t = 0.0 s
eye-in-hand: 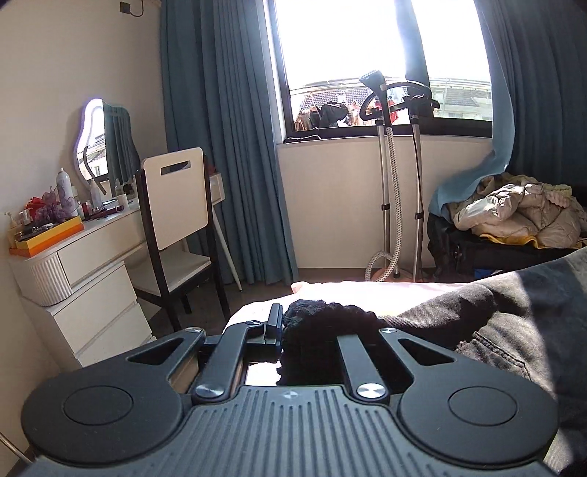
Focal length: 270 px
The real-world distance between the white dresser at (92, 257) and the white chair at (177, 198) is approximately 39 cm.
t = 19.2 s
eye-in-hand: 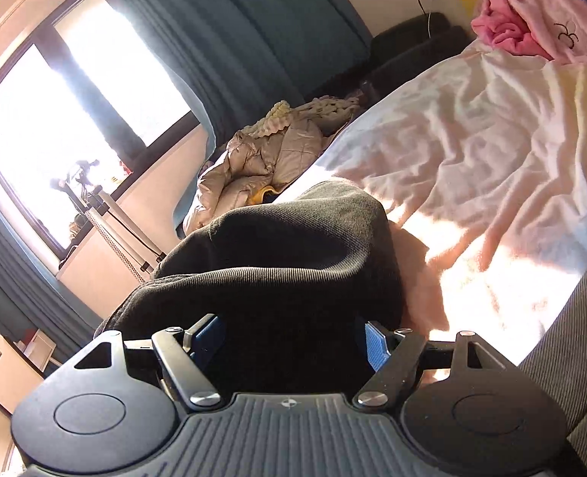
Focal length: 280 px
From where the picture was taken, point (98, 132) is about 128 cm away.
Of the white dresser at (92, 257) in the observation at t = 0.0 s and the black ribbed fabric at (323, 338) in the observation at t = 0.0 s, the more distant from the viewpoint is the white dresser.
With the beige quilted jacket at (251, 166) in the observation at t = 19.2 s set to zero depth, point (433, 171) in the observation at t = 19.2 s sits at -73 cm.
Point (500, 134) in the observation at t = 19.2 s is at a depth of 23 cm.
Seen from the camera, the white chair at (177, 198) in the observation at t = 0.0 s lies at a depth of 97 cm.
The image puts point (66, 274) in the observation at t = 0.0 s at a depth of 61 cm.
